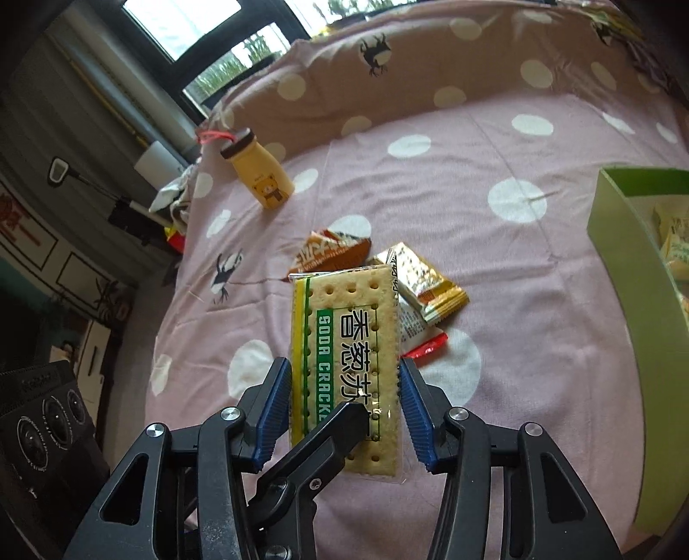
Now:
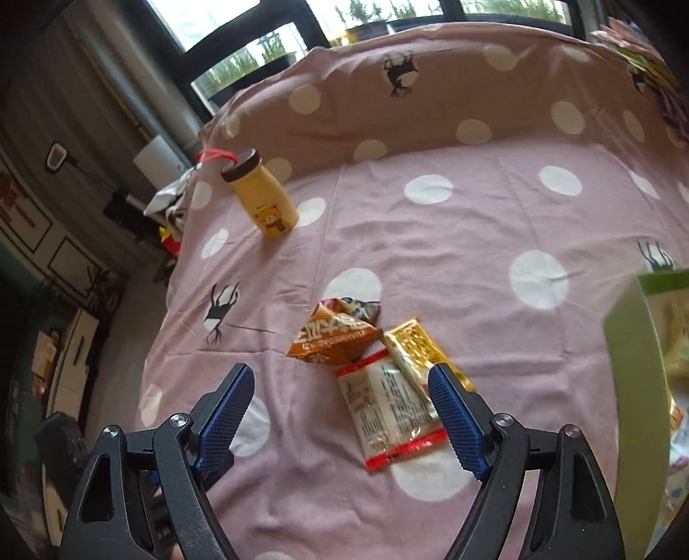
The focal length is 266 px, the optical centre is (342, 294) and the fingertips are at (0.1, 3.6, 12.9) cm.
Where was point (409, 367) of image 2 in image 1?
[399, 281]
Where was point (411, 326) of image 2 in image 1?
[399, 248]
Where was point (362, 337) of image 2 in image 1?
[351, 248]
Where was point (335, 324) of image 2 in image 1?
[326, 244]
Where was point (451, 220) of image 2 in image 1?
[432, 166]
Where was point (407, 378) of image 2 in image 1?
[398, 290]
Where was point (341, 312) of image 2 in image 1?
[332, 238]
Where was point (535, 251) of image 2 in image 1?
[511, 180]
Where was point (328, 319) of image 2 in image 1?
[320, 242]
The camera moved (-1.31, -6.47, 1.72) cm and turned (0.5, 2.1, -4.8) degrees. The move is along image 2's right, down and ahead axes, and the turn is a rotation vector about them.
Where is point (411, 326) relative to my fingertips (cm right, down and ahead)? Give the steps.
In image 1: (399, 248)
Lens distortion: small
With the camera's turn undone = (399, 248) rotated by (-0.5, -2.1, 4.8) degrees = (392, 255)
Shift in y = 255 - 326 = -71 px
Pixels from centre = 255 - 294 = -39 px
Depth = (focal length · move down - pixels from centre · move ahead) / shift = (266 · (-6.47) - (-39) · 1.72) / (-71) = (-1721.02 - (-67.08)) / (-71) = -1653.94 / (-71) = 23.3 cm
Right of the camera ≈ 6.2 cm
Down from the camera ≈ 2.8 cm
From the fingertips = (right, down, depth) - fingertips = (6.2, 2.8, 23.3) - (0.1, 3.6, 12.9) = (6.1, -0.8, 10.4) cm
If I closed now, would that point be between the fingertips? no
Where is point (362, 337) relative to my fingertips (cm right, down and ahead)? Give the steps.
In image 1: (351, 248)
Lens distortion: small
With the camera's turn undone = (351, 248) rotated by (-0.5, -2.1, 4.8) degrees = (345, 251)
Shift in y = 251 - 337 = -86 px
Pixels from centre = 251 - 294 = -43 px
Depth = (focal length · move down - pixels from centre · move ahead) / shift = (266 · (-6.47) - (-43) · 1.72) / (-86) = (-1721.02 - (-73.96)) / (-86) = -1647.06 / (-86) = 19.2 cm
Right of the camera = (x - centre x) · depth / focal length = (362 - 342) · 19.2 / 266 = 1.4 cm
Down from the camera = (y - centre y) · depth / focal length = (337 - 294) · 19.2 / 266 = 3.1 cm
From the fingertips = (right, down, depth) - fingertips = (1.4, 3.1, 19.2) - (0.1, 3.6, 12.9) = (1.3, -0.5, 6.3) cm
If I closed now, would that point be between the fingertips? no
